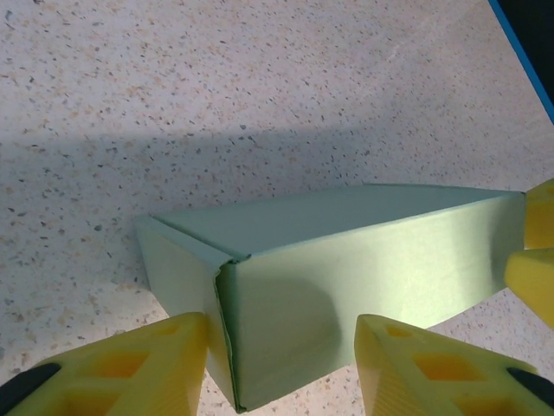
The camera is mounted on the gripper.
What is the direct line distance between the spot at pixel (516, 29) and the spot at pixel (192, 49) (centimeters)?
59.6
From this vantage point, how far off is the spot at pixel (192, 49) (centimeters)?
22.9
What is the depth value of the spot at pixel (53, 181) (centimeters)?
16.4
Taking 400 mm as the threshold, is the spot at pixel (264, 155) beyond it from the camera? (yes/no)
No
